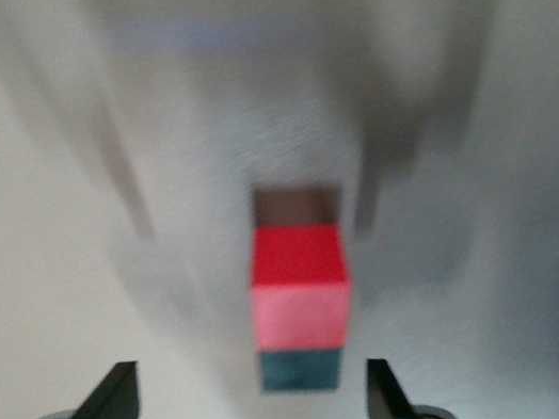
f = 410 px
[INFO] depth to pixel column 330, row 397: 26 centimeters
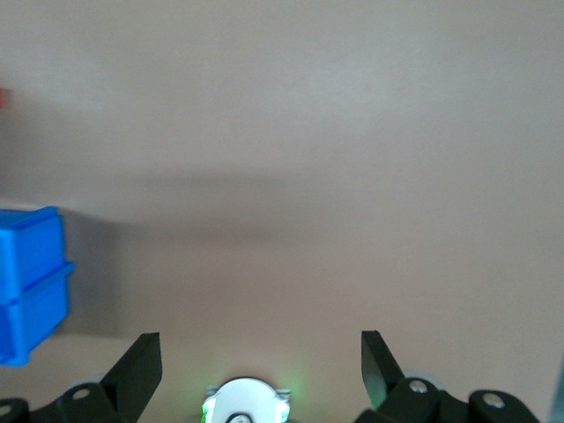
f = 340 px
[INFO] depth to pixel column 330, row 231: 67 centimeters
